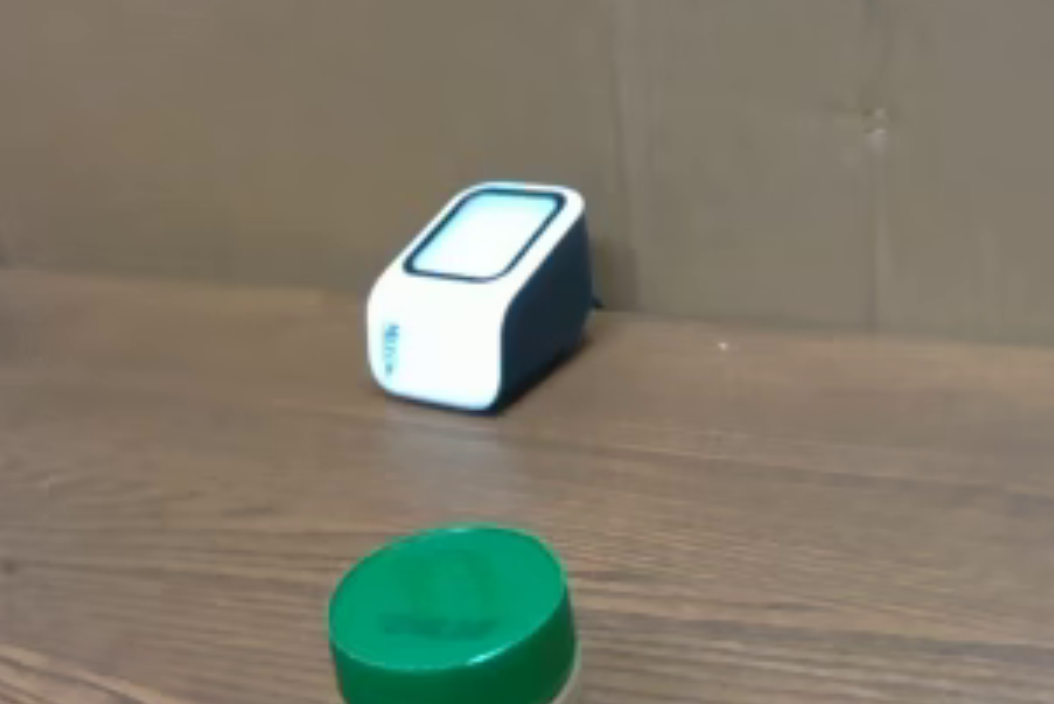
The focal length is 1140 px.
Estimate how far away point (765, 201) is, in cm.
64.5
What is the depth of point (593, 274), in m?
0.713
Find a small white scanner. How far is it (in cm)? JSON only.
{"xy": [481, 302], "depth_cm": 58.2}
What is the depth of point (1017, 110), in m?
0.567
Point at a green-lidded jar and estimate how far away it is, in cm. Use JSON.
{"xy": [449, 607], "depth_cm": 30.4}
